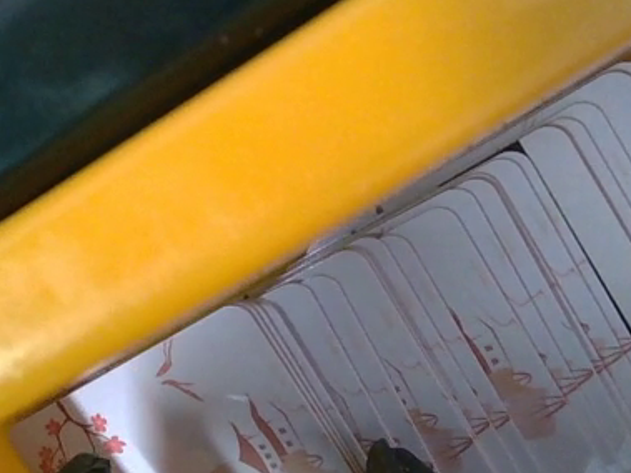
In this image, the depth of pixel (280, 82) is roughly 37 mm.
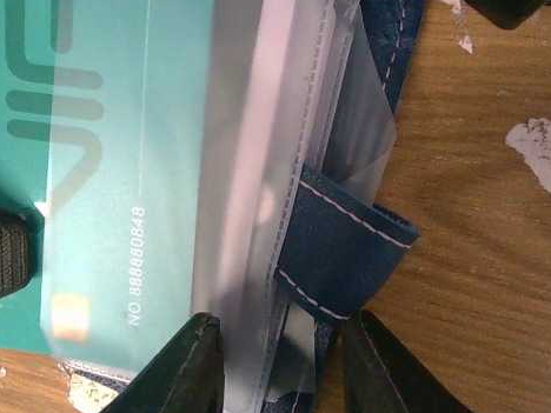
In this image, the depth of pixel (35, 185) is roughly 97 mm.
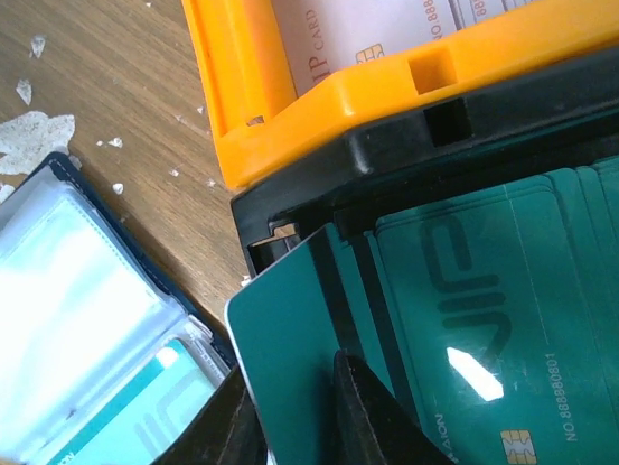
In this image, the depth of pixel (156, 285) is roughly 160 mm.
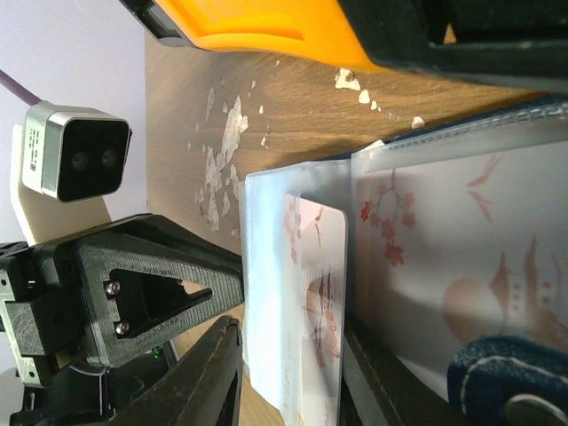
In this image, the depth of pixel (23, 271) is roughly 153 mm.
